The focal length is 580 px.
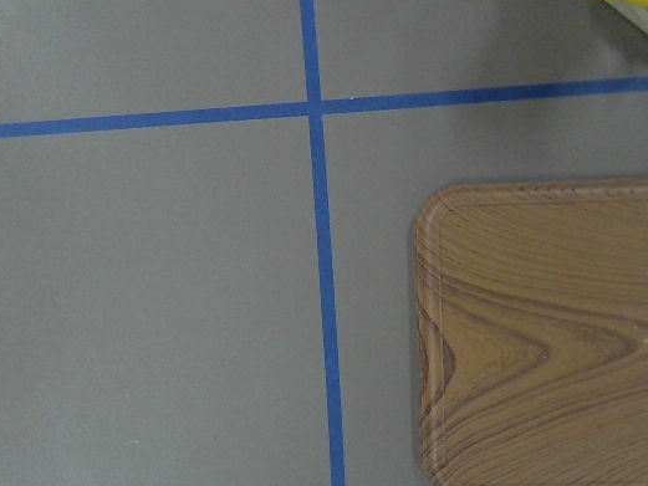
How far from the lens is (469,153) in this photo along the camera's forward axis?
1.363 ft

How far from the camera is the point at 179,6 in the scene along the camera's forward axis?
41.5 centimetres

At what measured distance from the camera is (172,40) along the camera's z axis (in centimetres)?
41.5

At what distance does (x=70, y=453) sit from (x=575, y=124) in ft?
1.433

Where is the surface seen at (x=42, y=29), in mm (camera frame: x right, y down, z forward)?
(-207, -157, 416)

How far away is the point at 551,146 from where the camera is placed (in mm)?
415

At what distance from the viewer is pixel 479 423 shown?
40.9 cm

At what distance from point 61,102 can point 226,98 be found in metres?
0.122

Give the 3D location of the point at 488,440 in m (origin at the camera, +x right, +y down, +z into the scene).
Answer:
(0.114, 0.138, 0.409)

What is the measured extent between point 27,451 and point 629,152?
48.8cm

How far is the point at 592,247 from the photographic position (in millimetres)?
404

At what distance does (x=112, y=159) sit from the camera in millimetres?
418

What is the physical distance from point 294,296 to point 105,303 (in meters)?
0.139

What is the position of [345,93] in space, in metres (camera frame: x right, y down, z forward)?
(0.015, -0.108, 0.415)

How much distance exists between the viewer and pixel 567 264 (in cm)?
40.4

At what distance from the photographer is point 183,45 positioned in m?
0.415

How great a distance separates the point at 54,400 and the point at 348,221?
0.253 m

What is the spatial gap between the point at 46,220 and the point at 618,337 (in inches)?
16.37
